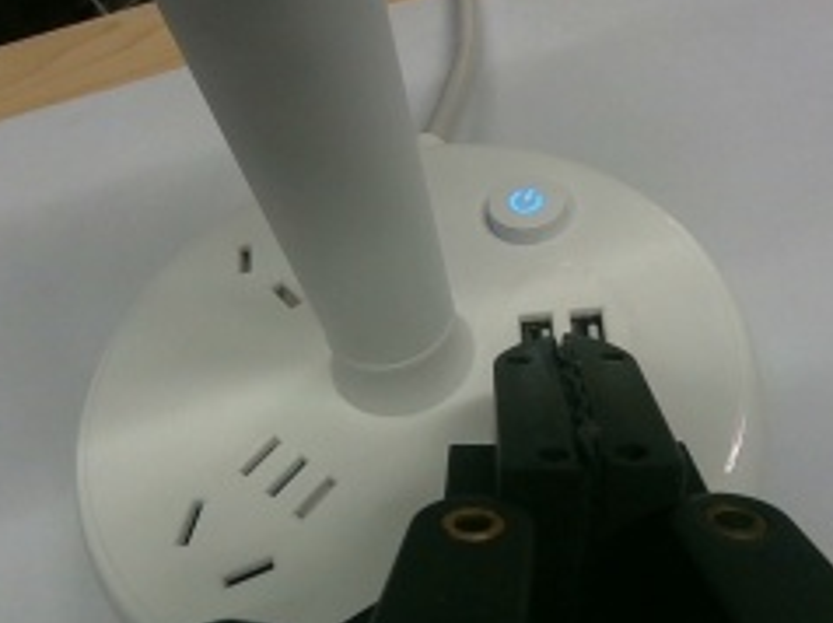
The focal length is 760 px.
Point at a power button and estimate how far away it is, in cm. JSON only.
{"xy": [526, 204], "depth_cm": 14.5}
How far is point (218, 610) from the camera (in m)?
0.108
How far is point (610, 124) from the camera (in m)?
0.205
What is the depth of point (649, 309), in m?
0.130
